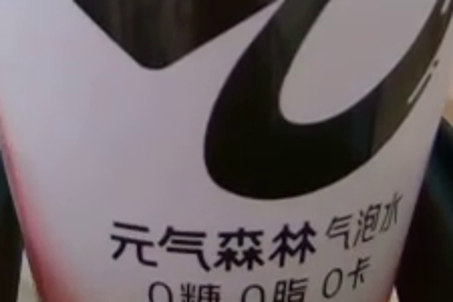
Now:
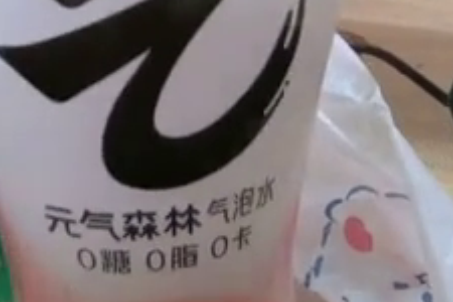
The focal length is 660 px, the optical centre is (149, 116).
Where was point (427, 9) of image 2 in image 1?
hidden
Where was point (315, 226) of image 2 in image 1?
out of view
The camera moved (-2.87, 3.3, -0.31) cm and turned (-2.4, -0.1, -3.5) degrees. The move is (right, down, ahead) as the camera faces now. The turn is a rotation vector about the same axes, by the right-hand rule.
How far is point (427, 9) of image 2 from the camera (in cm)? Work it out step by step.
Match in image 1: hidden, so can't triangulate
Depth by eye ≈ 40.7 cm
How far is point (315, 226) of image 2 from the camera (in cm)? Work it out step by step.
Match in image 1: out of view, so can't triangulate
Depth by eye ≈ 19.3 cm
